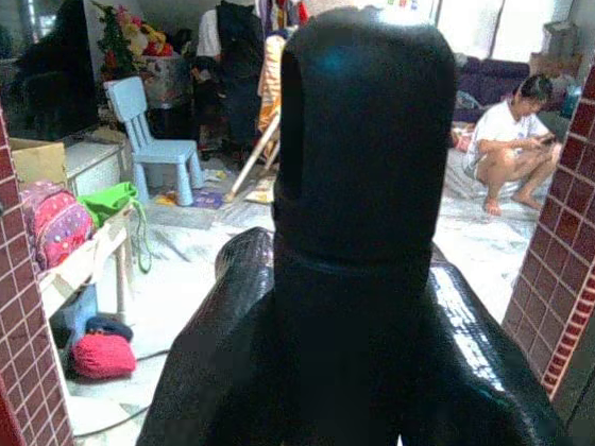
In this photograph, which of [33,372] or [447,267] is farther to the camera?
[33,372]

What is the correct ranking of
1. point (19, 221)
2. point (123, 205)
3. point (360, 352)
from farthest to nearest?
point (123, 205) → point (19, 221) → point (360, 352)

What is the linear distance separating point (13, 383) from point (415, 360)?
898mm

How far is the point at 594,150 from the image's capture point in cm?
58.7

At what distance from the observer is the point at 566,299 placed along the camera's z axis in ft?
1.990

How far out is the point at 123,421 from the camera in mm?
1049

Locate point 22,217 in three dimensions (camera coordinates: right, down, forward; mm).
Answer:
(-473, -10, 745)

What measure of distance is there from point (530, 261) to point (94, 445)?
1.005 meters

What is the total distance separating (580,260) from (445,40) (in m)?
0.642

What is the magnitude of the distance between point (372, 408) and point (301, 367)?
0.53 inches

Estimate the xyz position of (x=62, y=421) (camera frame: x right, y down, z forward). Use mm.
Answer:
(-501, 422, 916)

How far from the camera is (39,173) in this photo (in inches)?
41.58

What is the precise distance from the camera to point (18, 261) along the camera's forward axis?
742 mm

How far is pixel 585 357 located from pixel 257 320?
2.363ft

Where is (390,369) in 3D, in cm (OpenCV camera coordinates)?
(1.4, 2.2, 6.4)

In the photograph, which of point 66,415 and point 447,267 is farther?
point 66,415

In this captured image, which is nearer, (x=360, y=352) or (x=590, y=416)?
(x=360, y=352)

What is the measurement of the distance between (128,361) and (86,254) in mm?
329

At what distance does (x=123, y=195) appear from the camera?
1.207m

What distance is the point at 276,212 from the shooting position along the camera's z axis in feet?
0.202

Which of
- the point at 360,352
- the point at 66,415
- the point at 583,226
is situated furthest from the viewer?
the point at 66,415

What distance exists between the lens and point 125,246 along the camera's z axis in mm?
1278

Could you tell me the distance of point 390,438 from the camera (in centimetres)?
7.2
